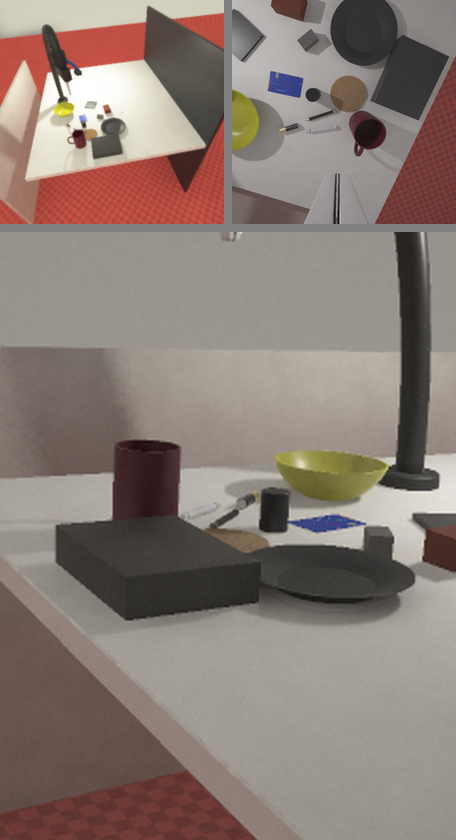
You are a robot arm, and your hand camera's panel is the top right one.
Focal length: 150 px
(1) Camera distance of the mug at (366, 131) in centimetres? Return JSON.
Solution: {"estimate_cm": 43.3}
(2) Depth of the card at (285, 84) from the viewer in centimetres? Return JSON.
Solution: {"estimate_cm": 39.8}
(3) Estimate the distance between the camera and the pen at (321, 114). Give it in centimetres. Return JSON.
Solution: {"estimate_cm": 41.1}
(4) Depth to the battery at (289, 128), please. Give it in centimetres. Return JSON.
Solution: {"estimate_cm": 40.4}
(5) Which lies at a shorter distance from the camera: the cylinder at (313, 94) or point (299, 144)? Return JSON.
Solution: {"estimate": "cylinder at (313, 94)"}
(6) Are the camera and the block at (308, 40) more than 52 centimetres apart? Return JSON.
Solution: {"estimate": false}
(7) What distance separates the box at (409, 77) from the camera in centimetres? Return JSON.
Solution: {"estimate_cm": 38.1}
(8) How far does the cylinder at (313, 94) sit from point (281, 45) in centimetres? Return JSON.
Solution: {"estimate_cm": 15.5}
